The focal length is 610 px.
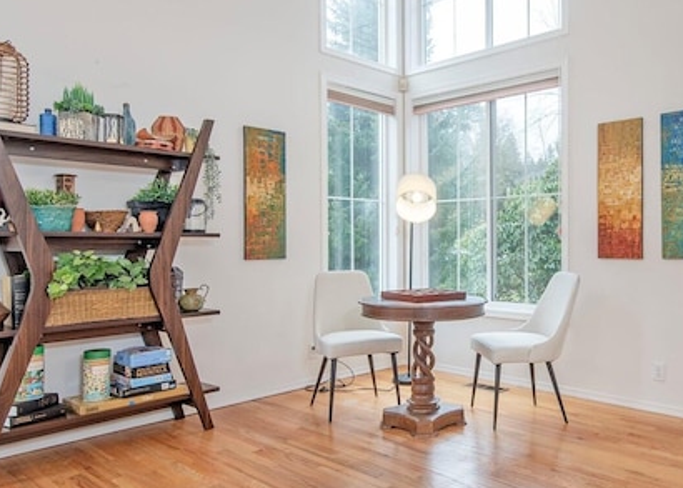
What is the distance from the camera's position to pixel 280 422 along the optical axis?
143 inches

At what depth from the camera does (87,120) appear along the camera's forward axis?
3144 mm

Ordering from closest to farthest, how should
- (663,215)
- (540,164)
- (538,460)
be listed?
(538,460)
(663,215)
(540,164)

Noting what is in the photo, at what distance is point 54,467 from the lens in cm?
307

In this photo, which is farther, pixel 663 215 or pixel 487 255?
pixel 487 255

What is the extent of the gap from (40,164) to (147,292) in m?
0.83

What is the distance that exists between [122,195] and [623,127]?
3.03m

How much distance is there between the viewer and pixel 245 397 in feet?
13.5

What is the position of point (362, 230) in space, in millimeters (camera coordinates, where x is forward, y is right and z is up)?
(4954, 179, 108)

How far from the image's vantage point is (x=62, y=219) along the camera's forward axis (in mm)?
3083

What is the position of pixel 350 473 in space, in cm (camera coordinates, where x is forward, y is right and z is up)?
(280, 5, -104)

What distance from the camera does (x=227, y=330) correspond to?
159 inches

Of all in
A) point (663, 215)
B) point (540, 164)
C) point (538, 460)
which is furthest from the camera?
point (540, 164)

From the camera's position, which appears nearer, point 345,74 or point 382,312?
point 382,312

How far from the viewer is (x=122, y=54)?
11.9 ft

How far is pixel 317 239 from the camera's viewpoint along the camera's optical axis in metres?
4.52

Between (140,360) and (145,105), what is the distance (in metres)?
1.45

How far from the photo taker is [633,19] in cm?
367

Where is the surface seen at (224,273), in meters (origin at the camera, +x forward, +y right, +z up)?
(4.02, -0.73, -0.19)

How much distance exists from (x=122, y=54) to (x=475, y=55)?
8.13 feet

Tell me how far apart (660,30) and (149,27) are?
3.06 m

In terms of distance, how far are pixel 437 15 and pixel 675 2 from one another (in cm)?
201

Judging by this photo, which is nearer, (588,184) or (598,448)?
(598,448)
